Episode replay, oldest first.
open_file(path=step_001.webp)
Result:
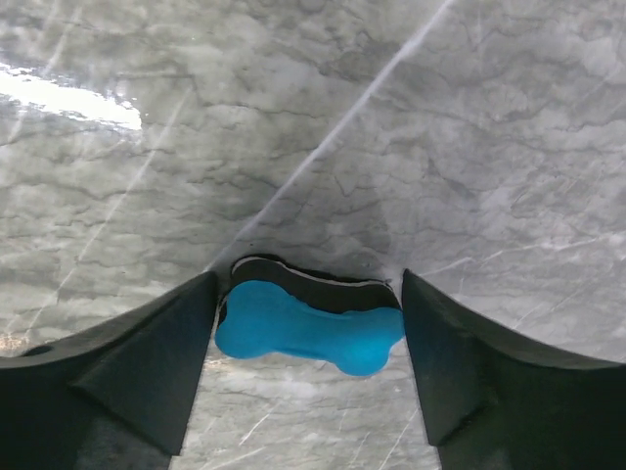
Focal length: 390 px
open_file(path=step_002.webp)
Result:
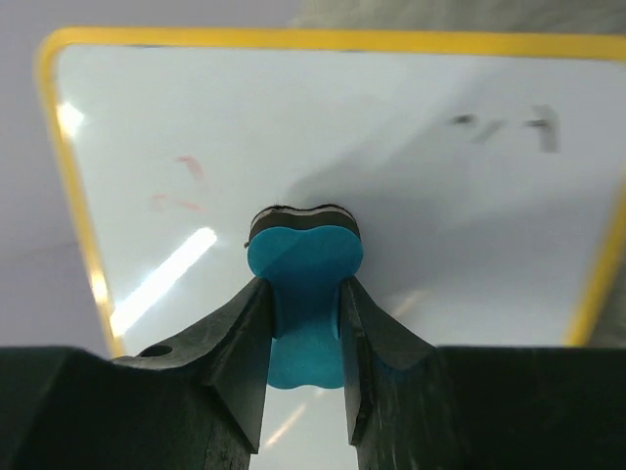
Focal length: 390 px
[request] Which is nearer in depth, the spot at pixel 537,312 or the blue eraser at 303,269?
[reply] the blue eraser at 303,269
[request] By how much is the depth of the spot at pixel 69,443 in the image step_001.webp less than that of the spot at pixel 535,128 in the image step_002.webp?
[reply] 7 centimeters
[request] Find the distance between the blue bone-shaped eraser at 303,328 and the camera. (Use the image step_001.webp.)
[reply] around 14 centimeters
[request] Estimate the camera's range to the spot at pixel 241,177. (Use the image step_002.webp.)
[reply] around 16 centimeters
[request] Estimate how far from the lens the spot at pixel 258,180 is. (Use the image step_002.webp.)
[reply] around 16 centimeters
